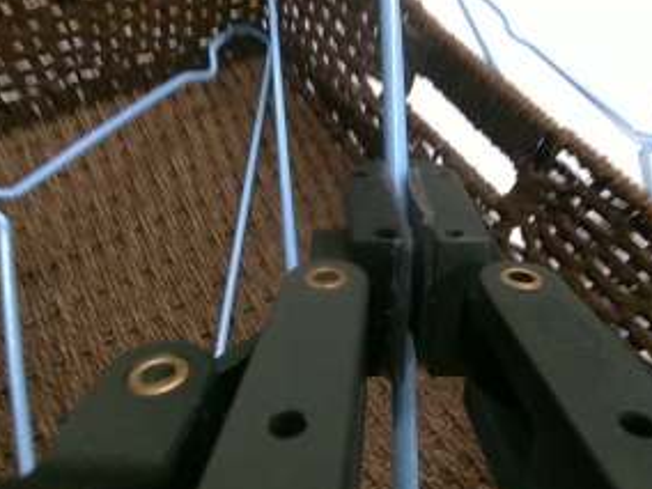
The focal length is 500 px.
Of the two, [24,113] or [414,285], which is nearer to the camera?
[414,285]

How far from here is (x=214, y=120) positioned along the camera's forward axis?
319 millimetres

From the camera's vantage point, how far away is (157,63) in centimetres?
33.3

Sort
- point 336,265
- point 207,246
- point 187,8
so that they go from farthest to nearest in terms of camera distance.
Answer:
point 187,8, point 207,246, point 336,265

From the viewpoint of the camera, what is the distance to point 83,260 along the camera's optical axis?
0.839 ft

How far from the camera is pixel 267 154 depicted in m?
0.311

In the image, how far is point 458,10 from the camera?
44.3 centimetres

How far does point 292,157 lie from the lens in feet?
1.024

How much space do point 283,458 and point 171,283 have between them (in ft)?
0.717

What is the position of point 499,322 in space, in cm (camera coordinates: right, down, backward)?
(2.5, 1.1, -7.1)

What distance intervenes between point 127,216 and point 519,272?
238 mm

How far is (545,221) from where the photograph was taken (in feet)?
0.717

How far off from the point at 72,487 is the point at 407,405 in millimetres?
66

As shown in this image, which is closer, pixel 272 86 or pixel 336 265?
pixel 336 265

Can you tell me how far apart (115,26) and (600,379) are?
0.326 m

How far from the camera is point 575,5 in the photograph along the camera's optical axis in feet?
1.590

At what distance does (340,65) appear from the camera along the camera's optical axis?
0.297m

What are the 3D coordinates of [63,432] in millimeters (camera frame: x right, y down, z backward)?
(-29, 21, -56)

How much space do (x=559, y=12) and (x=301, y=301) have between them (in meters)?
0.517

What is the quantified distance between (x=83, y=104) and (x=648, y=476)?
0.336m

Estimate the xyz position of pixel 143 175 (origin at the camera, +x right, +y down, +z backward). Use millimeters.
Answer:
(-103, -39, -289)

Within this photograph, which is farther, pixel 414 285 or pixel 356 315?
pixel 414 285

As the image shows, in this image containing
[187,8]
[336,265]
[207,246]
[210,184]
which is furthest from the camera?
[187,8]
